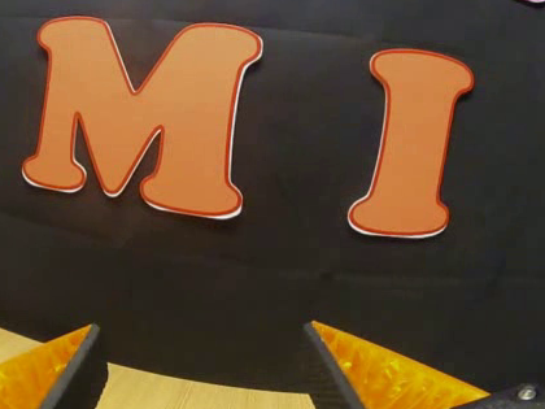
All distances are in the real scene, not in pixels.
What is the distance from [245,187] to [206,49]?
22.2cm

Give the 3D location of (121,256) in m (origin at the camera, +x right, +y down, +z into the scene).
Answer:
(-0.225, 0.095, 0.599)

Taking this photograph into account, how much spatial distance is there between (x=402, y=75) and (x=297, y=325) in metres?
0.44

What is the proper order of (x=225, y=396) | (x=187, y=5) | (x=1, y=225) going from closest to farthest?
1. (x=187, y=5)
2. (x=1, y=225)
3. (x=225, y=396)

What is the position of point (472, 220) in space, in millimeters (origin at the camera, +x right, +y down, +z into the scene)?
(305, 37, 581)

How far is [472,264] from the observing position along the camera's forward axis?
595 millimetres

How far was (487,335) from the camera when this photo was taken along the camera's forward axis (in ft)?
2.05

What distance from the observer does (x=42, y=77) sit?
53.5 cm

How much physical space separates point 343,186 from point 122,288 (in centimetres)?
37.8

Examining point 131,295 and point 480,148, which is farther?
point 131,295

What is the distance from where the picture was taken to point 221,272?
60.0 cm

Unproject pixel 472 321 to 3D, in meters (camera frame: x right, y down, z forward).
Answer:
(0.341, 0.231, 0.619)

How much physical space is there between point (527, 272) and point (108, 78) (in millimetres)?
750

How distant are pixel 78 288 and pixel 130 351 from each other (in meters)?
0.16

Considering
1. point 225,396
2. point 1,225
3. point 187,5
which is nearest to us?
point 187,5

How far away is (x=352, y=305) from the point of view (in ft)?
2.01

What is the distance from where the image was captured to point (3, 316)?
0.66 meters

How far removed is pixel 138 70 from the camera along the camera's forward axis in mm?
531

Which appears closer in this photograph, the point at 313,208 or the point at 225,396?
the point at 313,208

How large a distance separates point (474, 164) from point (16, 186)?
27.91 inches

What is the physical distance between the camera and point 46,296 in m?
0.63

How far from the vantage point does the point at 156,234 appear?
1.920 feet

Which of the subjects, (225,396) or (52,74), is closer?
(52,74)
